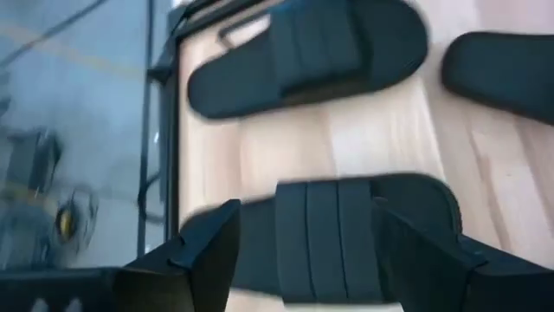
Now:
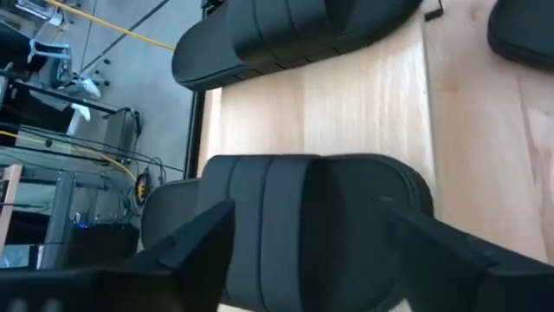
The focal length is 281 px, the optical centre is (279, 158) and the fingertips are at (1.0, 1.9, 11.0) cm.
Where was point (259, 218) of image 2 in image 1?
[337, 230]
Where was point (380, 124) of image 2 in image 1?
[401, 149]
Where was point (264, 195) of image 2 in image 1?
[339, 211]
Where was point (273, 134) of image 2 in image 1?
[303, 159]
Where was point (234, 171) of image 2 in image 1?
[307, 197]
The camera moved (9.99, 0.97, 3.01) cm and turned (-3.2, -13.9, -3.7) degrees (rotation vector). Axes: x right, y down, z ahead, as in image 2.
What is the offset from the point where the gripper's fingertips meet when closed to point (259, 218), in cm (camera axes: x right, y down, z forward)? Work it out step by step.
Same point in image 1: (337, 230)
Lens distortion: small
Without the rotation = (337, 230) rotated by (3.2, 13.9, 3.7) degrees = (407, 225)
Shift in x = 407 - 259 = 148 px
Pixels from centre = 407 - 279 = 128 px
Depth = (focal length × move right - pixels from centre × move ahead) / shift = (281 × 9.99 - 128 × 3.01) / 148 = (2807.19 - 385.28) / 148 = 2421.91 / 148 = 16.4 cm
Right of the camera = (x - centre x) × depth / focal length = (259 - 279) × 16.4 / 281 = -1.2 cm
Down from the camera = (y - centre y) × depth / focal length = (218 - 158) × 16.4 / 281 = 3.5 cm
From the fingertips = (right, down, depth) - fingertips = (-1.2, 3.5, 16.4) - (1.0, 1.9, 11.0) = (-2.2, 1.6, 5.4) cm
Would the fingertips close on that exact spot? no
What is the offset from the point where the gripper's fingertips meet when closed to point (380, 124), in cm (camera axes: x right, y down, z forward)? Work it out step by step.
Same point in image 1: (401, 149)
Lens distortion: small
Without the rotation = (401, 149) rotated by (3.2, 13.9, 3.7) degrees = (495, 142)
Shift in x = 495 - 380 = 115 px
Pixels from centre = 495 - 279 = 216 px
Depth = (focal length × move right - pixels from centre × move ahead) / shift = (281 × 9.99 - 216 × 3.01) / 115 = (2807.19 - 650.16) / 115 = 2157.03 / 115 = 18.8 cm
Right of the camera = (x - centre x) × depth / focal length = (380 - 279) × 18.8 / 281 = 6.8 cm
Down from the camera = (y - centre y) × depth / focal length = (124 - 158) × 18.8 / 281 = -2.3 cm
From the fingertips = (right, down, depth) - fingertips = (6.8, -2.3, 18.8) - (1.0, 1.9, 11.0) = (5.8, -4.2, 7.8) cm
Would the fingertips close on that exact spot? no
